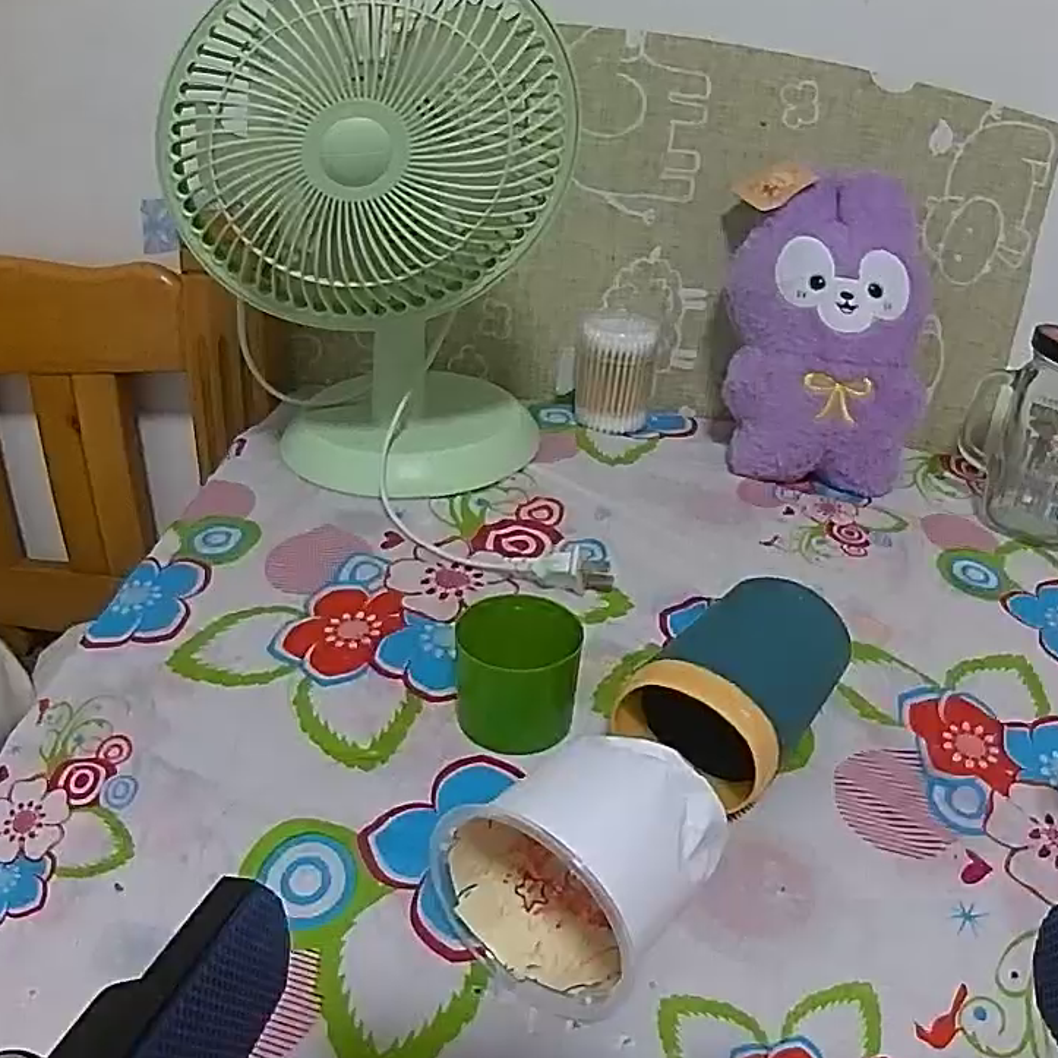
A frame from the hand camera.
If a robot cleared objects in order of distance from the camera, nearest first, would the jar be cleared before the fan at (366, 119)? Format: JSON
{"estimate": "no"}

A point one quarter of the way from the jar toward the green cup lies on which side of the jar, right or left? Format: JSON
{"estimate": "left"}

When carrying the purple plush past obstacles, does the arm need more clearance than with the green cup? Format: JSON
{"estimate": "yes"}

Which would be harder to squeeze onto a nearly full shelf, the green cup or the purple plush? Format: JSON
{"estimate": "the purple plush"}

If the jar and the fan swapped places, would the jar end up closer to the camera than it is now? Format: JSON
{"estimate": "yes"}

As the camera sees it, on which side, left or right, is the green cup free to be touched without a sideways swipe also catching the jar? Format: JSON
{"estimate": "left"}

